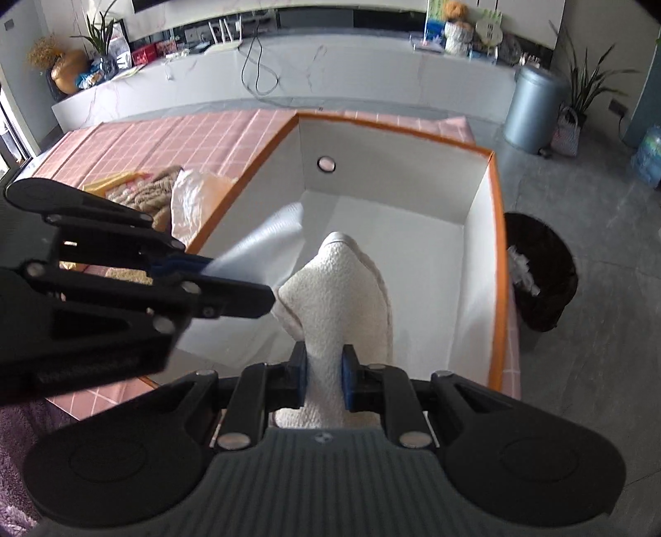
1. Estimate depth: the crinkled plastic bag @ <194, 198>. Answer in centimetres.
30.5 centimetres
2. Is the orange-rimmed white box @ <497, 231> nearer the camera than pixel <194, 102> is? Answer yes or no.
Yes
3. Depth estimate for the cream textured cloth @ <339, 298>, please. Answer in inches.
5.3 inches
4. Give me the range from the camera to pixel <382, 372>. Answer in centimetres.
9.4 centimetres
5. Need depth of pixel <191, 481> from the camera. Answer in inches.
1.6 inches
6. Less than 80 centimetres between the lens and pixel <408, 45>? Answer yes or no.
No
